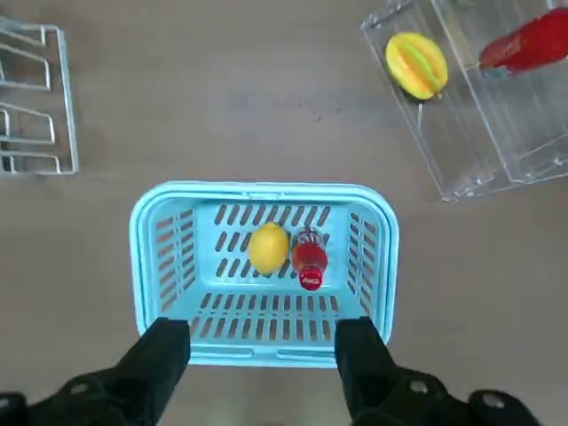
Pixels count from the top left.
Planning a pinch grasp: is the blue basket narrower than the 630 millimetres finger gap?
yes
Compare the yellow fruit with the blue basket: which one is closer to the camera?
the blue basket
